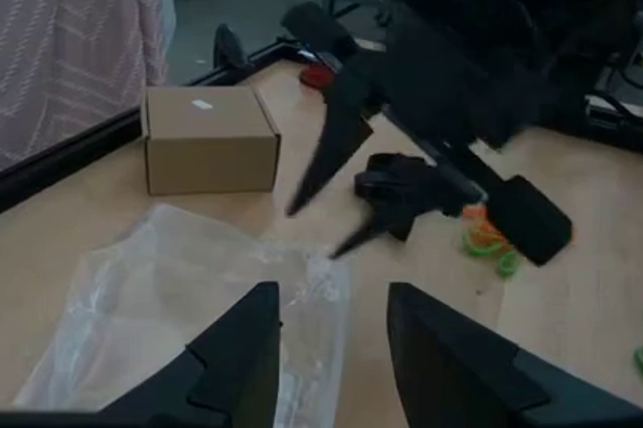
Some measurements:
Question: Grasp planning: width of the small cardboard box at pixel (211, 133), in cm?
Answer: 10.1 cm

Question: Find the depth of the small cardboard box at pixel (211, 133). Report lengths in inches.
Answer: 15.7 in

